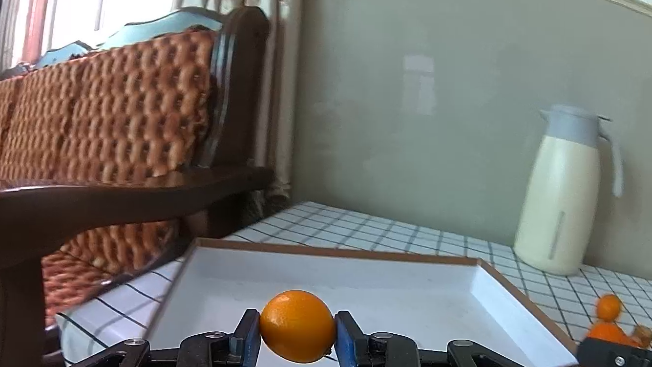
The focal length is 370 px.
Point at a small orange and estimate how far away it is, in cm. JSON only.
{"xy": [297, 325], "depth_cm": 12.7}
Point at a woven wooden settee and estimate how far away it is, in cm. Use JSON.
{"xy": [112, 155], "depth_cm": 70.3}
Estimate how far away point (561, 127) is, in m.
0.45
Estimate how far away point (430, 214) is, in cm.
69.1
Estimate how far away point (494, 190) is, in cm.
62.3
